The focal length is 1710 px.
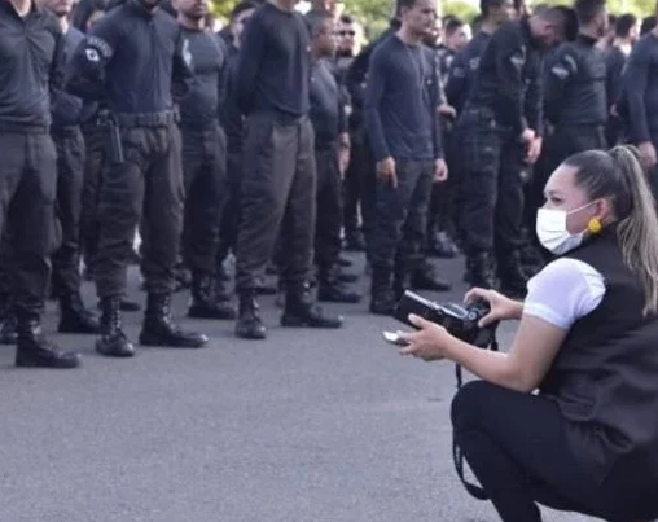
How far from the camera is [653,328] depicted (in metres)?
4.97

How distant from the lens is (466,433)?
513 centimetres

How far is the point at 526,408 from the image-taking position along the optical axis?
5.05 meters

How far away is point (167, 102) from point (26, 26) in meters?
0.99

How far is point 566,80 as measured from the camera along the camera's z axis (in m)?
11.4

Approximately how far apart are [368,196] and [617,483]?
7.38 m

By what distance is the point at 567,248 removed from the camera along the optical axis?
16.9 feet

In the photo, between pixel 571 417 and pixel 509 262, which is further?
pixel 509 262

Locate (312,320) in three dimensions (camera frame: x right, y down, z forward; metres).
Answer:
(-0.09, 0.35, 9.97)

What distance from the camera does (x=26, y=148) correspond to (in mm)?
8173

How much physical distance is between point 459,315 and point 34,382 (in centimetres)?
341

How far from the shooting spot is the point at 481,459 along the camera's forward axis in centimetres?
507

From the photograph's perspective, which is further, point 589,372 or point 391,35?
point 391,35

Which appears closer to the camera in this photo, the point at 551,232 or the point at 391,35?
the point at 551,232

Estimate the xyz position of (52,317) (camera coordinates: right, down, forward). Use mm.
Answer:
(-1649, 340, 10251)

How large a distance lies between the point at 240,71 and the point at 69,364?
1.96m

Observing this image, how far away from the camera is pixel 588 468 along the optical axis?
194 inches

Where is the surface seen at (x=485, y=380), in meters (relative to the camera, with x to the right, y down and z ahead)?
(0.47, 0.36, 5.11)

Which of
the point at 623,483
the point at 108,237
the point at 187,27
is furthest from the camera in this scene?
the point at 187,27

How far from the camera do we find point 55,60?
27.9ft

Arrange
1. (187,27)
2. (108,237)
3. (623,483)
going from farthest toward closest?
(187,27), (108,237), (623,483)

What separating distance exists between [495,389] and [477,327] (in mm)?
296

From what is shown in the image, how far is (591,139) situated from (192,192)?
2832 millimetres
